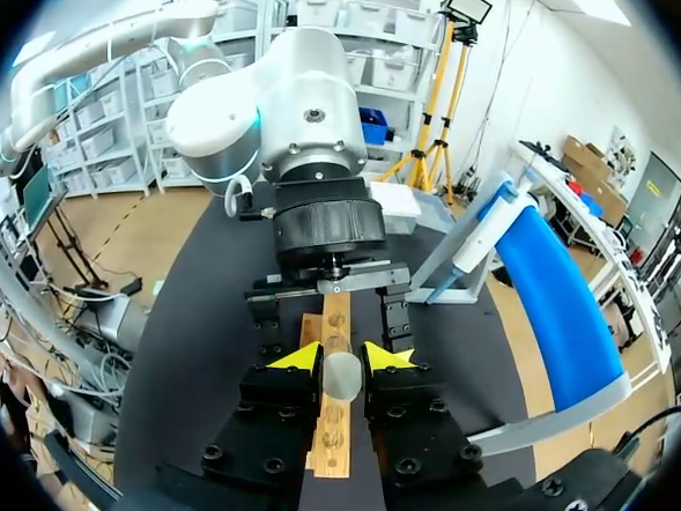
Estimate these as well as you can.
Give the depth of the blue stand @ [552, 298] relative to the camera.
[A] 0.10 m [B] 0.06 m [C] 0.16 m
[C]
how about the point at [204, 394], is it farther than 0.1 m from the camera
[A] No [B] Yes
[B]
Can you tell how far the wooden rack @ [330, 443] is from the camera?
[A] 0.39 m [B] 0.19 m [C] 0.10 m
[B]
Where along the depth axis is the point at [200, 312], counting from the camera?
[A] 0.72 m [B] 0.37 m [C] 0.19 m
[B]
By what amount is the point at [234, 217] deeper than the black table @ [193, 367]?
[A] 0.26 m [B] 0.12 m
[A]
camera distance: the point at [198, 232] less than the point at [183, 393]?
[A] Yes [B] No
[B]
Let me check the distance from the wooden rack @ [330, 443] to the blue stand @ [552, 298].
[A] 0.64 m [B] 0.16 m [C] 0.26 m [D] 0.41 m
[C]
Is the point at [288, 155] in excess of 0.09 m from the lens?
[A] No [B] Yes
[B]
